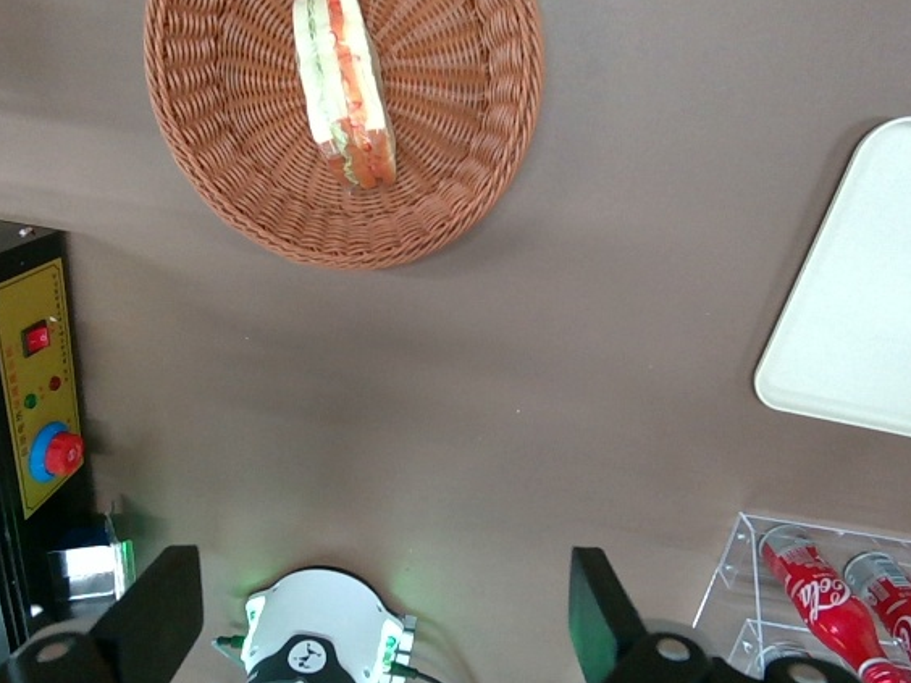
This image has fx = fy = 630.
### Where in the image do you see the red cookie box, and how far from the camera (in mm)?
not found

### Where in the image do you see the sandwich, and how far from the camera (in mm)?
x=346, y=81, 422 millimeters

